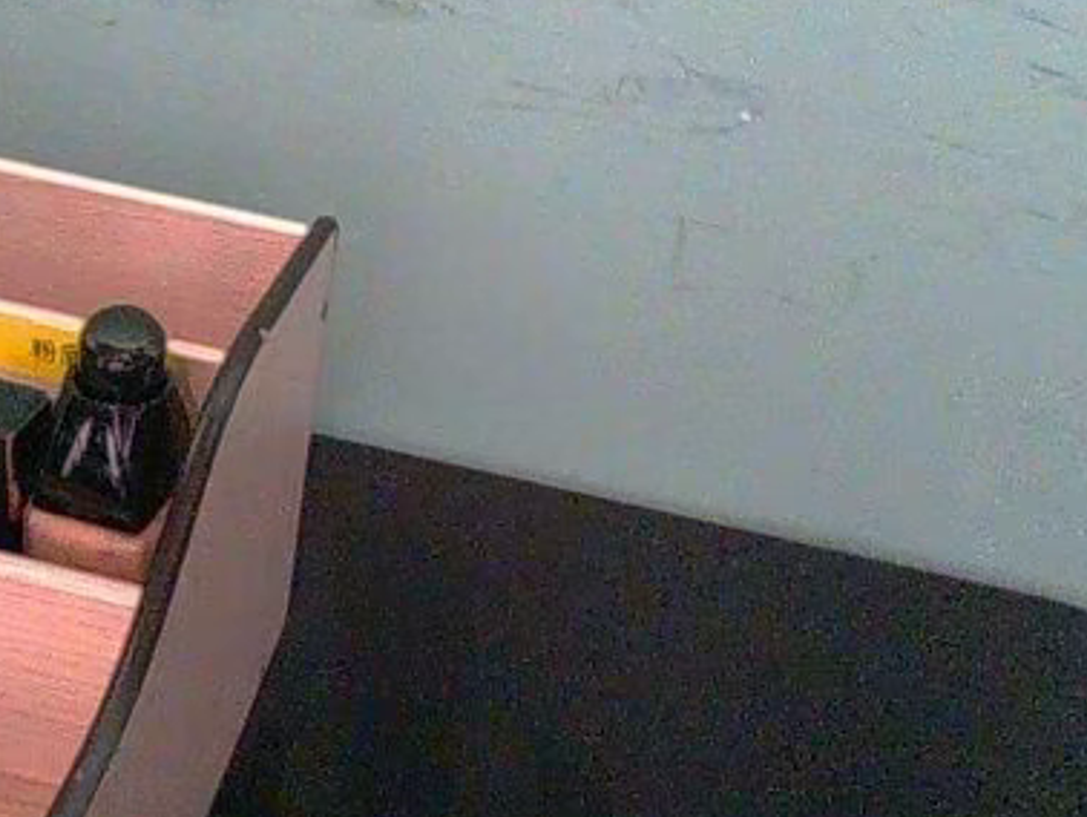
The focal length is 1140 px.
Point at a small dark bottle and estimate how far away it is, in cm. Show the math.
Pixel: (119, 441)
Edge pixels: (94, 521), (152, 319)
Span in the image = sqrt((152 - 94)^2 + (521 - 319)^2) = 210 px
True span ≈ 4.2 cm
Distance from the camera = focal length * true span / span in the image = 1140 * 4.2 / 210 = 22.8 cm
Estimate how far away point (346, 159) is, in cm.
40.3
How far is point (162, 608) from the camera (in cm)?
20.6
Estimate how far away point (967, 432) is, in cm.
41.9
